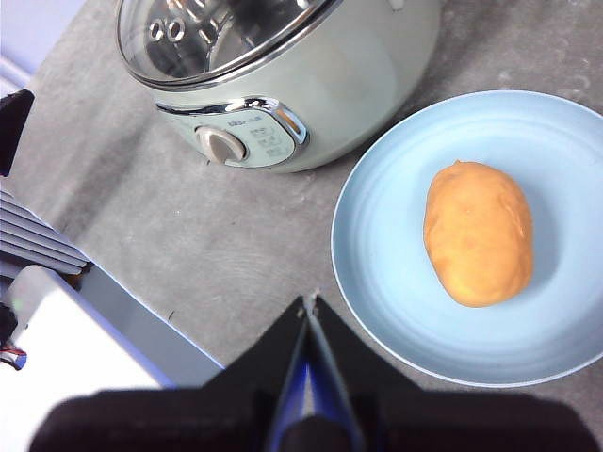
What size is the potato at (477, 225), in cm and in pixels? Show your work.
True size ≈ 8.7 cm
Opposite edges: (476, 163), (480, 306)
Apparent size = √((480 − 476)² + (306 − 163)²) = 143 px
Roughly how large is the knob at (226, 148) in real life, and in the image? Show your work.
True size ≈ 3.9 cm
Opposite edges: (197, 139), (245, 155)
Apparent size = √((245 − 197)² + (155 − 139)²) = 51 px
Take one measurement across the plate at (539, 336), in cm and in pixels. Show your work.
True size ≈ 20.0 cm
Opposite edges: (467, 94), (467, 383)
Apparent size = 383 − 94 = 289 px
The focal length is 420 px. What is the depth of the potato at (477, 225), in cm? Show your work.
Distance = focal length × true size ÷ apparent size = 420 × 8.7 ÷ 143 = 25.6 cm
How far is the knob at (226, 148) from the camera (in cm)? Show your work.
Distance = focal length × true size ÷ apparent size = 420 × 3.9 ÷ 51 = 32.1 cm
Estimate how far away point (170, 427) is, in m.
0.052
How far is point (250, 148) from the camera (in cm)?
31.5
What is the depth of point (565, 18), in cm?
32.9
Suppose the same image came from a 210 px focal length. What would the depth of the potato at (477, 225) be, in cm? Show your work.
Distance = focal length × true size ÷ apparent size = 210 × 8.7 ÷ 143 = 12.8 cm
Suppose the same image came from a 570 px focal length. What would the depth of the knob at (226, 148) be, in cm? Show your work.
Distance = focal length × true size ÷ apparent size = 570 × 3.9 ÷ 51 = 43.6 cm
